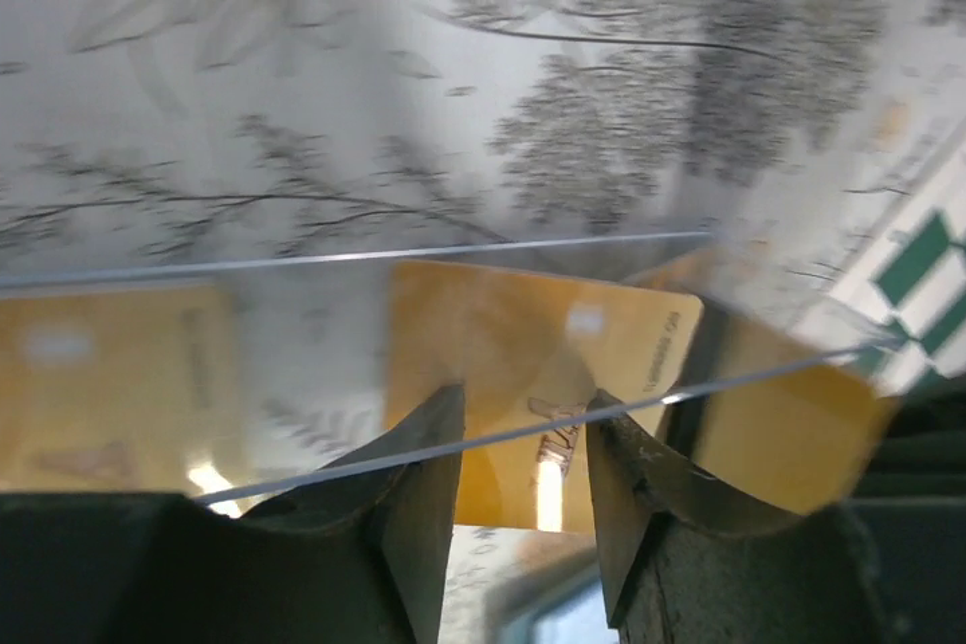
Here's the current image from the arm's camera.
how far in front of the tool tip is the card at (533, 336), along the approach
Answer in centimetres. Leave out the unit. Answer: 1.2
